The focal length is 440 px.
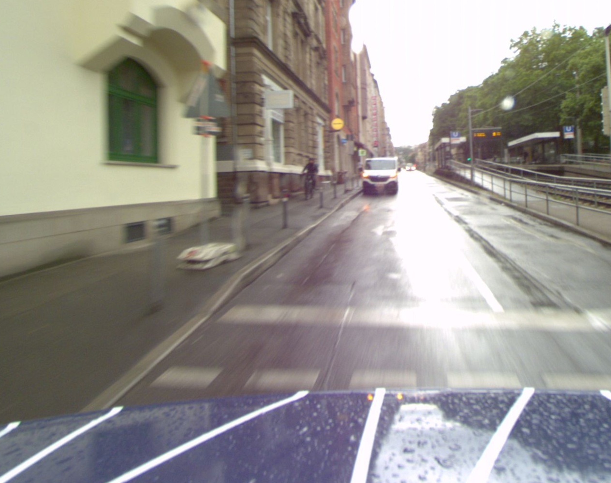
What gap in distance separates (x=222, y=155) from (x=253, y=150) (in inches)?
41.7

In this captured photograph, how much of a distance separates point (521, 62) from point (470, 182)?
36.1 m

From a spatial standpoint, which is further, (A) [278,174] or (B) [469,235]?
(A) [278,174]

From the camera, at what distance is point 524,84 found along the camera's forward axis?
45047 mm

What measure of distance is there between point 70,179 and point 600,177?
29.9 m

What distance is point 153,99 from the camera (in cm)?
946

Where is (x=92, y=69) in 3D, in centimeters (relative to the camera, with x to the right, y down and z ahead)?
(-316, -264, 700)

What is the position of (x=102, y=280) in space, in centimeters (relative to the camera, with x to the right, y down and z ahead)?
(-259, 45, 655)

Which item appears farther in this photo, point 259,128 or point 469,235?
point 259,128

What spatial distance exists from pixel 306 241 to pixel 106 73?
4853mm

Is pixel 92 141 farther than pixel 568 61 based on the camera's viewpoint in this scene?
No

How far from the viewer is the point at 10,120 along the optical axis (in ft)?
19.7

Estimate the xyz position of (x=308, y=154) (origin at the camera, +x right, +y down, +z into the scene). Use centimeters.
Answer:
(30, -448, 2250)

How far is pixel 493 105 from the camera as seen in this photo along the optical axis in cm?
5173

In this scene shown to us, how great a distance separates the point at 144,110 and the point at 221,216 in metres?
4.78

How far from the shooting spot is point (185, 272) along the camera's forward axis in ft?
21.1

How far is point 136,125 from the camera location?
29.3ft

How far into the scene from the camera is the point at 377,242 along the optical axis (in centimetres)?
933

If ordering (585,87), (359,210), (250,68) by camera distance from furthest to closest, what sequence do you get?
(585,87) > (359,210) > (250,68)

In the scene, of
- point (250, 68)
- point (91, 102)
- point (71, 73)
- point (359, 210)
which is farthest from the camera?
point (359, 210)

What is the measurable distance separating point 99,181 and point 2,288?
2.22 m

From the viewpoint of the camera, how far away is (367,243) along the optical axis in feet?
30.4

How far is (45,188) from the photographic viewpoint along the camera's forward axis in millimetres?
6595
